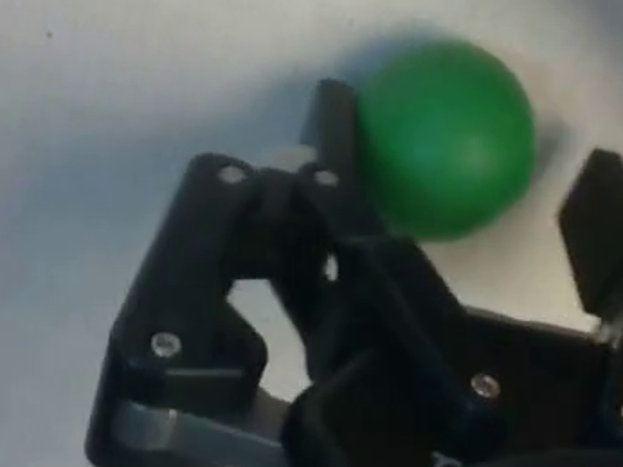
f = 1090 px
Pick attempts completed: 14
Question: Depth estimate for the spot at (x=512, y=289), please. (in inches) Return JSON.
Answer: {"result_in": 11.9}

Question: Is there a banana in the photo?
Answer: No, there is no banana in view.

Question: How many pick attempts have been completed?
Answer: 14 pick attempts have been completed.

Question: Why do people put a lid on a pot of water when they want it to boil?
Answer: A lid keeps the heat in, so the water boils sooner.

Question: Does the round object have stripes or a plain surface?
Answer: It has a plain, smooth surface with no stripes.

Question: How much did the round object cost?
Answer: I can't tell from the photo.

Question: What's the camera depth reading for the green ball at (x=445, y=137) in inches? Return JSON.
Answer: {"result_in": 8.8}

